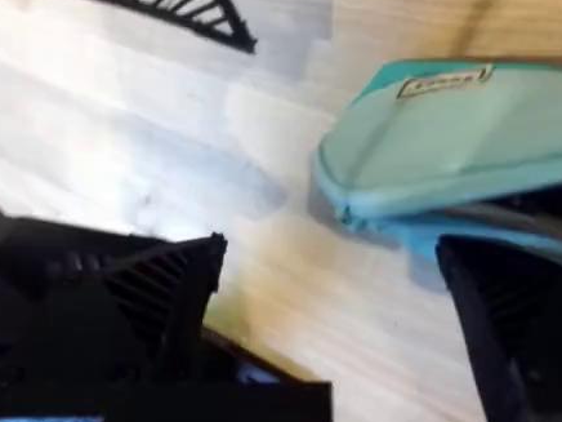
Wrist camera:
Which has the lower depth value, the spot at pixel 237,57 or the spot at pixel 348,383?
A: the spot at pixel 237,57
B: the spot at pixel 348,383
A
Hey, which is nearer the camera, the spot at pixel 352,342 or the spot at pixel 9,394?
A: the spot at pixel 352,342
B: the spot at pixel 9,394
B
